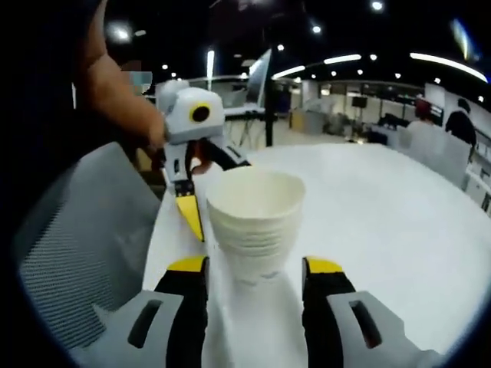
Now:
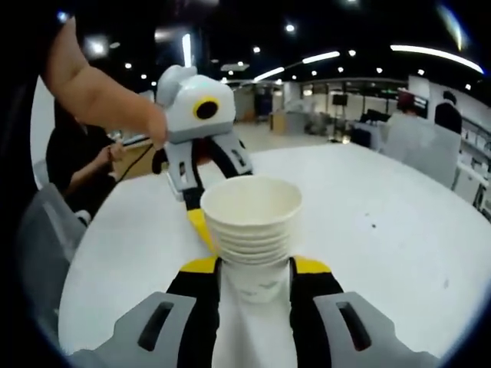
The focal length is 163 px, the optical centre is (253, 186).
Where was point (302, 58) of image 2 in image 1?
[324, 59]
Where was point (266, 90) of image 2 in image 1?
[285, 87]
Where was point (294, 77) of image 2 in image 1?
[313, 76]
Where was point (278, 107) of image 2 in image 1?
[296, 105]
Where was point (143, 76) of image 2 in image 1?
[165, 66]
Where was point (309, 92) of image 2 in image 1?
[327, 92]
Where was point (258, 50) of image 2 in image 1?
[281, 48]
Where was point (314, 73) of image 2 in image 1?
[333, 73]
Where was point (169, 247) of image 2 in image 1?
[303, 208]
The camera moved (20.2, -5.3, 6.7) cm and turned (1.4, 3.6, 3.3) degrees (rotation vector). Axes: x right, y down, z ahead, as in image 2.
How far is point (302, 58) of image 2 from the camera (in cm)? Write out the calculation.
In image 1: (324, 59)
Lens distortion: too large to triangulate
Depth by eye ≈ 362.0 cm
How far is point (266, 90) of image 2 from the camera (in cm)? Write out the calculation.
In image 1: (285, 87)
Lens distortion: too large to triangulate
Depth by eye ≈ 536.4 cm
